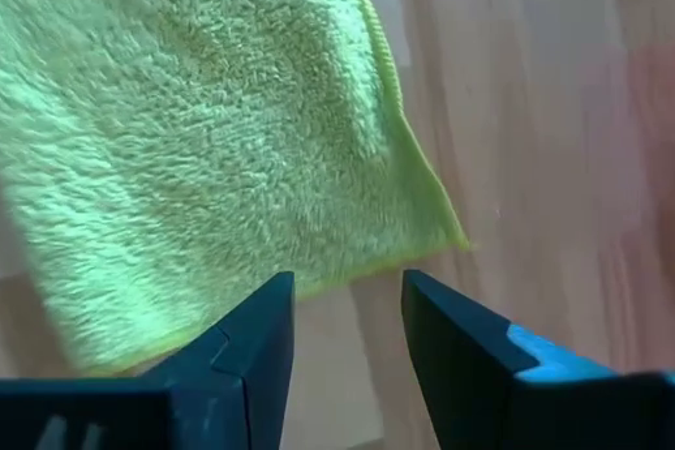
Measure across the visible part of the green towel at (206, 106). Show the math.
True span ≈ 15.3 cm
Edges: (3, 187), (384, 37)
Span in the image = √((384 - 3)² + (187 - 37)²) = 409 px
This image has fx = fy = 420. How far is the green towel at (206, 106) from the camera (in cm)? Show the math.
Depth = focal length · true span / span in the image = 420 · 15.3 / 409 = 15.7 cm
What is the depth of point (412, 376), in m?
0.172
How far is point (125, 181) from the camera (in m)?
0.157
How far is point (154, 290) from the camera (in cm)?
16.0
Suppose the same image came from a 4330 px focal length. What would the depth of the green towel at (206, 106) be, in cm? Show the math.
Depth = focal length · true span / span in the image = 4330 · 15.3 / 409 = 162.0 cm
